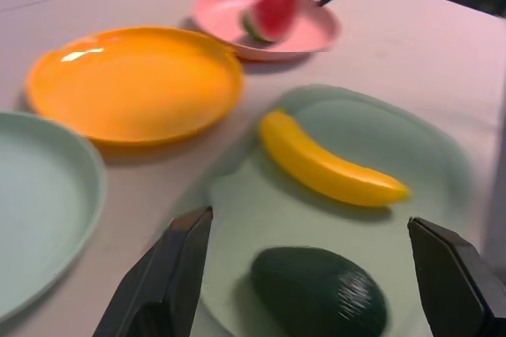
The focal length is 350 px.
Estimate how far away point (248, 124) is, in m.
0.360
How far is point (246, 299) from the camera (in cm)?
24.0
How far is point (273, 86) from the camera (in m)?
0.407
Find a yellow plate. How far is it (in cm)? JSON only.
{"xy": [132, 81], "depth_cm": 36.8}
